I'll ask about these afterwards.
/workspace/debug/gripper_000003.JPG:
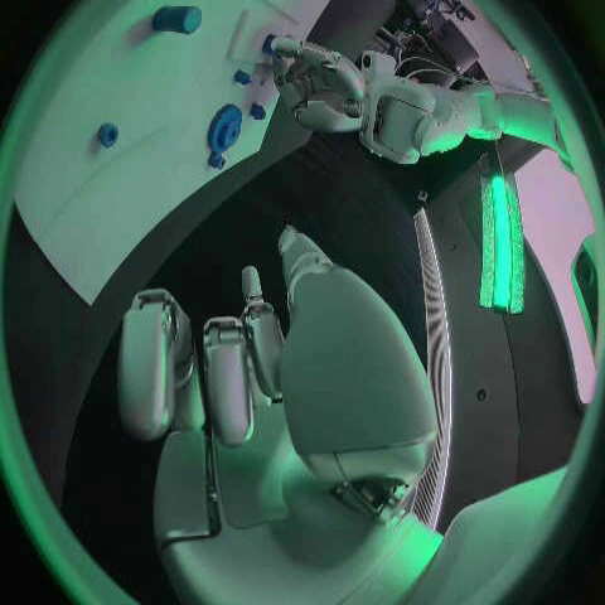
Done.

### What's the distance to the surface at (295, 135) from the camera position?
45.9 cm

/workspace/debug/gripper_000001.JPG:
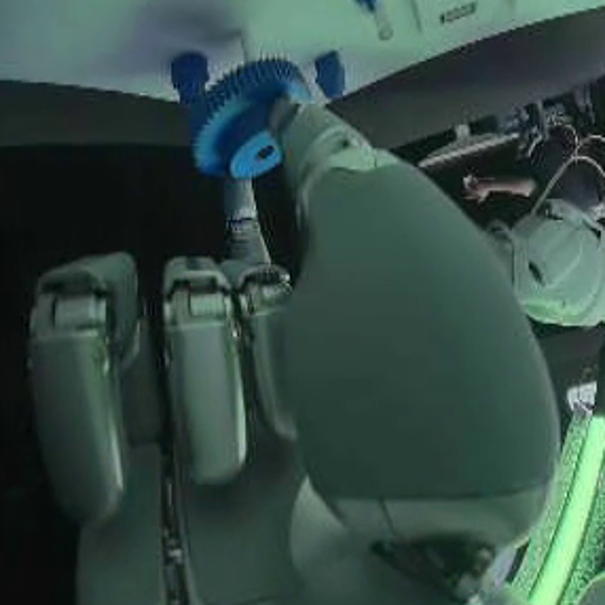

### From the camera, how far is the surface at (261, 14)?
10.9 cm

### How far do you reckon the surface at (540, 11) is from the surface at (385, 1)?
13.2 cm

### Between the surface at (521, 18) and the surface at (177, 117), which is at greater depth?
The surface at (177, 117)

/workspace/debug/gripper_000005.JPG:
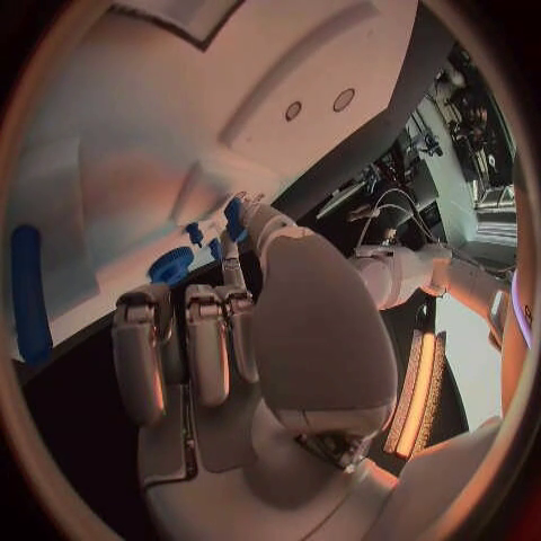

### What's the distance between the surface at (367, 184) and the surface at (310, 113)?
144.8 cm

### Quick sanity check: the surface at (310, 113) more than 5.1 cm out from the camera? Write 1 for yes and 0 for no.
1

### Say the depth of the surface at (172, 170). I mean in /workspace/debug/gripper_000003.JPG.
14.9 cm

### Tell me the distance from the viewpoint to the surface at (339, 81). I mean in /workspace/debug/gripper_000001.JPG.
16.4 cm

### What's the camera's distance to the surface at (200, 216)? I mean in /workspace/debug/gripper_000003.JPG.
28.7 cm

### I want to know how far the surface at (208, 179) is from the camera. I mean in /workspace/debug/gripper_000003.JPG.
23.1 cm

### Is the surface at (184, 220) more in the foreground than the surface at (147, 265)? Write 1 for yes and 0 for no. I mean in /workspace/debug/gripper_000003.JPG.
0

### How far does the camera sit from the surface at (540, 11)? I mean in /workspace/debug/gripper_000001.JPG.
11.2 cm

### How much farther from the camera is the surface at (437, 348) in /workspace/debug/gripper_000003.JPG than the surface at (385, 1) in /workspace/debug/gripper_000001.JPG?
95.0 cm

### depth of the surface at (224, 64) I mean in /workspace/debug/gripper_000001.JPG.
14.3 cm

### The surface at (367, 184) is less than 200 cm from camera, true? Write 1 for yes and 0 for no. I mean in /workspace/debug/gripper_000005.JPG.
1

